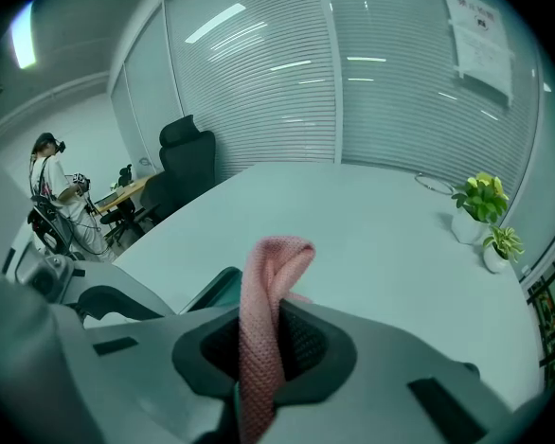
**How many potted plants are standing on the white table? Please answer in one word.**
Two

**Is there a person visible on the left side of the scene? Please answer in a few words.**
Yes, there is.

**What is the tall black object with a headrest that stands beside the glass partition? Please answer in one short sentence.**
It is an office chair.

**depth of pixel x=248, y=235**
Roughly 28.6 centimetres.

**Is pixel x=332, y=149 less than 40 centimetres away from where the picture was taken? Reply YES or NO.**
NO

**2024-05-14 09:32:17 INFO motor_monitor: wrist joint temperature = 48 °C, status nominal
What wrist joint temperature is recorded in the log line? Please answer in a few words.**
48 °C

